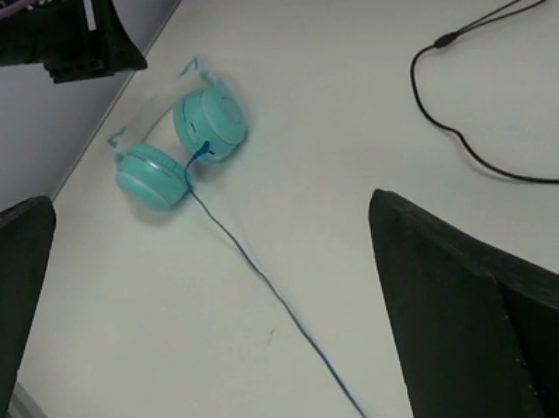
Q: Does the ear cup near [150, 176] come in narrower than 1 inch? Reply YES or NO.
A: NO.
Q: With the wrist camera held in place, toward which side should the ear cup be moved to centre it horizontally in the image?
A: right
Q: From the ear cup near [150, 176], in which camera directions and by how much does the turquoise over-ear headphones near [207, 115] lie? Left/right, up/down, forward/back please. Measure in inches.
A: right 2.3, up 2.5 and back 0.3
